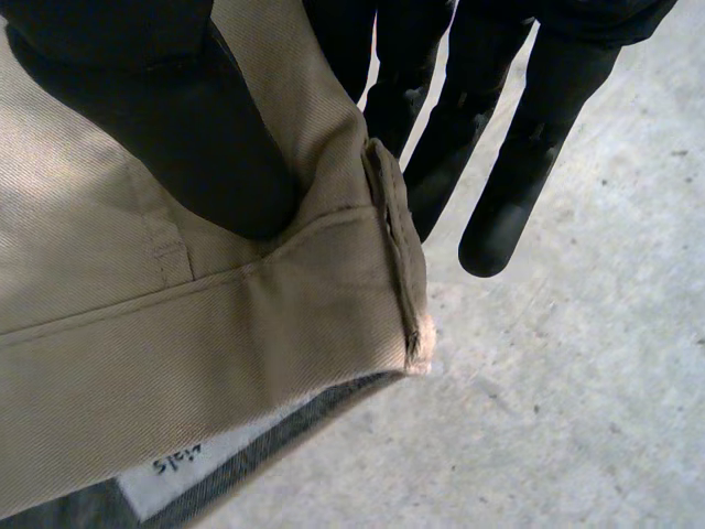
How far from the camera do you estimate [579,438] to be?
2.013 feet

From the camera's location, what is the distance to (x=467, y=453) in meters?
0.636

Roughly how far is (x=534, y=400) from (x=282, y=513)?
412 mm

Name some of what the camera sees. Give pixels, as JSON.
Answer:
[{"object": "white label", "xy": [182, 468]}]

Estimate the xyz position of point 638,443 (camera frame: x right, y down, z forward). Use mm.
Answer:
(404, 255, 599)

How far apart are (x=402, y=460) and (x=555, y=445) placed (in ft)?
0.724

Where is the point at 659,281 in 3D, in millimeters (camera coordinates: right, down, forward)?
(455, 30, 629)

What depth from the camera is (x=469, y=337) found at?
66.1 cm

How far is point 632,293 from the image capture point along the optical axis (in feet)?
2.073

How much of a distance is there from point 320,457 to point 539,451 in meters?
0.322

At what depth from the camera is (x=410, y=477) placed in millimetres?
640

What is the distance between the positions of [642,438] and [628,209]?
12.95 inches

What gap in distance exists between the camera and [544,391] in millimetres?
632

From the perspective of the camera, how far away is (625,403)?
0.611 meters

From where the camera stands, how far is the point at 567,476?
60.7cm
